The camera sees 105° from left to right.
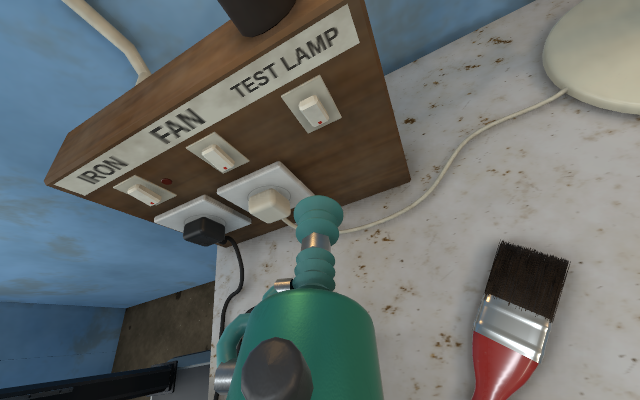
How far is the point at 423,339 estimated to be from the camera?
0.257 meters

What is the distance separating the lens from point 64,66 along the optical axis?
367 mm

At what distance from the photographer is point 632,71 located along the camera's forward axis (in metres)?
0.256

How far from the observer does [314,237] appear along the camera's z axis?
0.339 ft

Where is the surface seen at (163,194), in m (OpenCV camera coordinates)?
(-0.171, -0.006, 0.272)

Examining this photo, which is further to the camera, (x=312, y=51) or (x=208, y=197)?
(x=208, y=197)

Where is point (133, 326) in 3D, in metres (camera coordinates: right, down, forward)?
(-1.125, 0.763, 1.500)

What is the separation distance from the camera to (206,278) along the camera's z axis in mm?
1327

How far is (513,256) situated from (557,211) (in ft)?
0.230

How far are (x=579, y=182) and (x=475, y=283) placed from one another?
14.9cm

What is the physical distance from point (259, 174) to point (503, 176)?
0.911 feet

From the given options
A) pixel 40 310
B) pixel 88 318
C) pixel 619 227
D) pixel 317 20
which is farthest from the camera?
pixel 88 318

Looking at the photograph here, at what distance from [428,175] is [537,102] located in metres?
0.155

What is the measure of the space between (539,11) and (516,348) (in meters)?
0.450

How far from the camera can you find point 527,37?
35.0cm

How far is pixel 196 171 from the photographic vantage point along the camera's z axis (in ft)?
0.822

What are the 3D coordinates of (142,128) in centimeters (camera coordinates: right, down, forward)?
(-14.2, -5.7, 19.8)

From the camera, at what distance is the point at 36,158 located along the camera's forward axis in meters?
0.499

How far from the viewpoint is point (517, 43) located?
352 mm

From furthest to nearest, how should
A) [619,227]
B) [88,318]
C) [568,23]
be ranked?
[88,318] → [568,23] → [619,227]

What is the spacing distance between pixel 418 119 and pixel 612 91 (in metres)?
0.195

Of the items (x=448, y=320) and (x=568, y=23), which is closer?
(x=448, y=320)

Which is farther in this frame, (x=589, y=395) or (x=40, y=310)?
(x=40, y=310)
